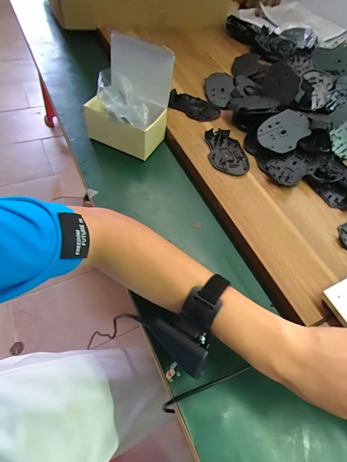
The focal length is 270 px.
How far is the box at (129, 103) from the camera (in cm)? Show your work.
Opposite edges: (153, 44), (113, 148)
True size ≈ 19.6 cm
Size in pixels = sqrt((153 - 113)^2 + (148 - 44)^2) = 111 px
Depth = focal length * true size / size in pixels = 270 * 19.6 / 111 = 47.7 cm
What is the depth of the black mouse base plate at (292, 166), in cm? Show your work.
Opposite edges: (269, 177), (317, 159)
True size ≈ 9.5 cm
Size in pixels = sqrt((317 - 269)^2 + (177 - 159)^2) = 51 px
Depth = focal length * true size / size in pixels = 270 * 9.5 / 51 = 50.3 cm
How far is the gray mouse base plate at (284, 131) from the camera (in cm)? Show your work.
Opposite edges: (259, 143), (308, 119)
True size ≈ 10.5 cm
Size in pixels = sqrt((308 - 259)^2 + (143 - 119)^2) = 55 px
Depth = focal length * true size / size in pixels = 270 * 10.5 / 55 = 51.5 cm
